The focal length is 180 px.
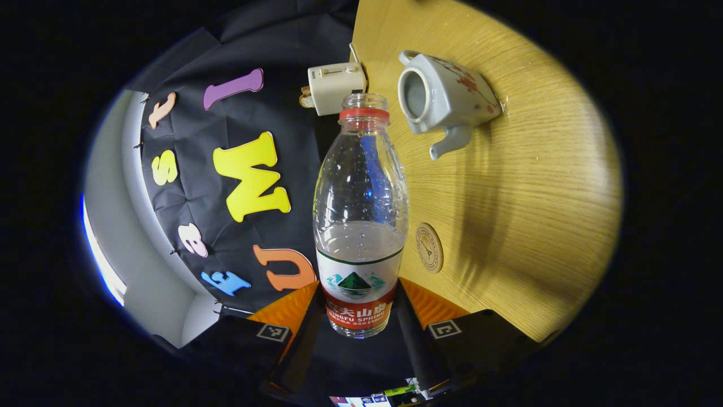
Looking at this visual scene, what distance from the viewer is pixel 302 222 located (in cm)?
62.1

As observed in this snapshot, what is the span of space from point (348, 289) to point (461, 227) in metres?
0.16

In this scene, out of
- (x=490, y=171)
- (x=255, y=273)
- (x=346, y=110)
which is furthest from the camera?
(x=255, y=273)

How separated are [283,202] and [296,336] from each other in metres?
0.59

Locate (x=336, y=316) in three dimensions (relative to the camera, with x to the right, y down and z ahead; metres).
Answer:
(-0.018, 0.090, 0.110)

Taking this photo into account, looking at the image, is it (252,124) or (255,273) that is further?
(255,273)

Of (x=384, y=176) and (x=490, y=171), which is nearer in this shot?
(x=384, y=176)

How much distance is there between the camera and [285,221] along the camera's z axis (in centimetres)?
61.7

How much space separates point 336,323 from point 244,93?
874 mm

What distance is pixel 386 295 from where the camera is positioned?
104mm

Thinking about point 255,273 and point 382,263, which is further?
point 255,273

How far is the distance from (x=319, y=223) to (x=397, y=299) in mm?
85

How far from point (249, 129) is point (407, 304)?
0.75 meters

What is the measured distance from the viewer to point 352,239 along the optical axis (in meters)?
0.09

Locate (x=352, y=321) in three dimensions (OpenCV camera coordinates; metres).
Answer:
(-0.006, 0.092, 0.105)

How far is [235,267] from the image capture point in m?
0.65

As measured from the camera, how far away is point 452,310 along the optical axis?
8.0cm

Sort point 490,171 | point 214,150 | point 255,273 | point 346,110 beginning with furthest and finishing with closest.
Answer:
1. point 255,273
2. point 214,150
3. point 490,171
4. point 346,110

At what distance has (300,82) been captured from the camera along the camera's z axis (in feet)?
1.70

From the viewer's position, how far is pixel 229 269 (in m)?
0.65

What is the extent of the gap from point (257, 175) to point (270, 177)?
53 millimetres

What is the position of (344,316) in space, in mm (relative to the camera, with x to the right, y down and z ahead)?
(-11, 86, 105)

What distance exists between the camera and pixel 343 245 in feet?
0.29
